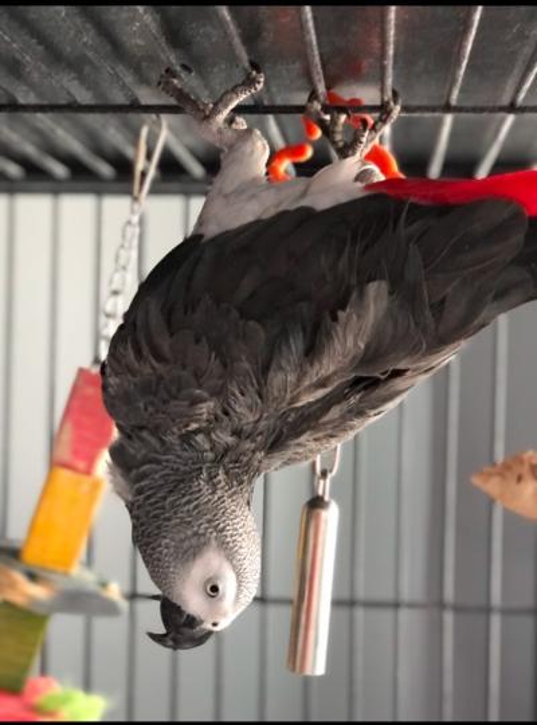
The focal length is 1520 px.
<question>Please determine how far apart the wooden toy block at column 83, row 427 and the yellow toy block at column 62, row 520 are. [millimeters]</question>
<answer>47</answer>
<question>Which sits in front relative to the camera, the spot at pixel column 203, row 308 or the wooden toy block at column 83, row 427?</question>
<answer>spot at pixel column 203, row 308</answer>
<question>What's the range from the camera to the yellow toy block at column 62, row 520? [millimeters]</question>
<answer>739</answer>
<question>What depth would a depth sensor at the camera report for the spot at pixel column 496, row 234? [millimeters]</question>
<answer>623</answer>
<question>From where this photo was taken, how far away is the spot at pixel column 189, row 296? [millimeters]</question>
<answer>640</answer>
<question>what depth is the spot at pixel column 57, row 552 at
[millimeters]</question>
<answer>739</answer>
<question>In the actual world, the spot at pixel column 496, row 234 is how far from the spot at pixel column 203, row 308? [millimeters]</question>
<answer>125</answer>
